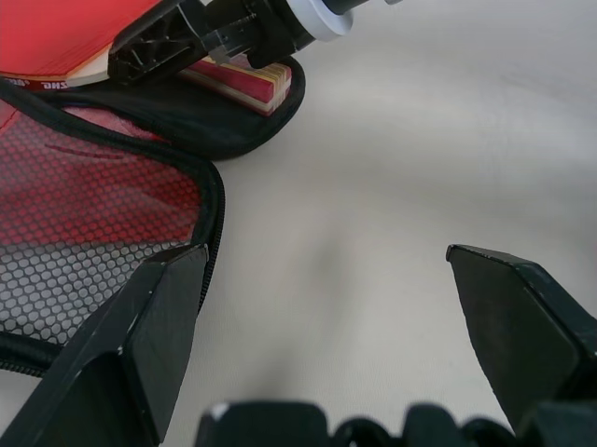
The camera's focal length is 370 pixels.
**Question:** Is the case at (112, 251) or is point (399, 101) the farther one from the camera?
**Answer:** point (399, 101)

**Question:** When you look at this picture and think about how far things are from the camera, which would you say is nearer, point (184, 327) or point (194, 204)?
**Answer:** point (184, 327)

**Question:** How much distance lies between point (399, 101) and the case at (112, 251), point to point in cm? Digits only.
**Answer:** 19.8

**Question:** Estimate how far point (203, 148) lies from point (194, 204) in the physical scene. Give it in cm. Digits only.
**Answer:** 3.5

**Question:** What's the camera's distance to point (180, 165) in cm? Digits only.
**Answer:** 19.4

